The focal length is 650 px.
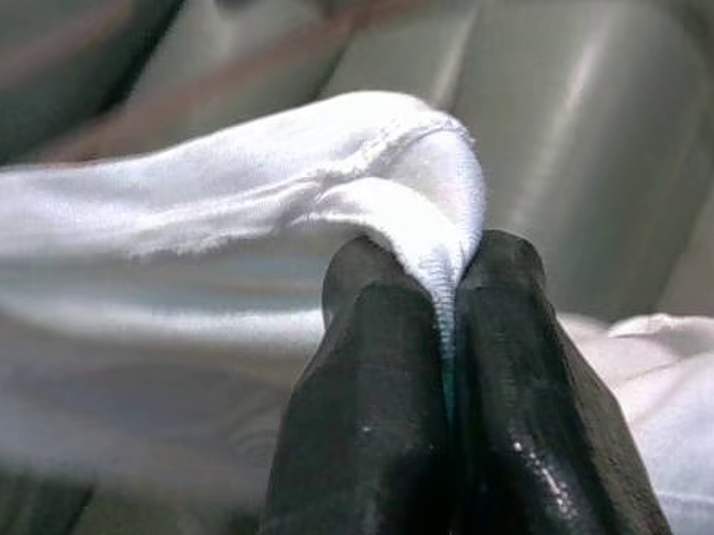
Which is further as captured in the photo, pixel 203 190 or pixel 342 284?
pixel 203 190

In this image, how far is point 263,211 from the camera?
0.11m

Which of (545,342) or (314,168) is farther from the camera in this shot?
(314,168)

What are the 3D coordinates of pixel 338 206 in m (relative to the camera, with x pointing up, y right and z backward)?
(0.009, -0.003, -0.096)

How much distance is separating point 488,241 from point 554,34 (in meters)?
0.65

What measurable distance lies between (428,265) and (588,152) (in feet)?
1.92

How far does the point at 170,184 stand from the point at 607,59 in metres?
0.60

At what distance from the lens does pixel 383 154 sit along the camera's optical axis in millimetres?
101

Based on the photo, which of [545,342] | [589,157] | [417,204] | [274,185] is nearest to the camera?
[545,342]

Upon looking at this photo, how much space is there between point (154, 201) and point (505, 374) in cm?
9.3

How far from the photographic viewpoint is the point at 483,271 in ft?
0.25

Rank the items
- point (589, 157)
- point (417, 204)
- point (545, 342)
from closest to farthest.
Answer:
point (545, 342)
point (417, 204)
point (589, 157)

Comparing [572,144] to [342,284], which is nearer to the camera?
[342,284]

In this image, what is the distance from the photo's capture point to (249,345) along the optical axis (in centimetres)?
12.7

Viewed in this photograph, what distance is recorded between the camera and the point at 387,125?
0.342 ft

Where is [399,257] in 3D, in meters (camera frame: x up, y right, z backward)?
(0.001, 0.005, -0.080)

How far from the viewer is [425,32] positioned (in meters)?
0.84

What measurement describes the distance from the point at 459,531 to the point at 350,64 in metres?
0.94

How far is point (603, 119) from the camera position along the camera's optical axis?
613mm

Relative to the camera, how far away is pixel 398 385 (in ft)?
0.20

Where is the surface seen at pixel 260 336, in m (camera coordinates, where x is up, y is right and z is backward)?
(-0.013, -0.018, -0.123)

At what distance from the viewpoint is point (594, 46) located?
24.66 inches
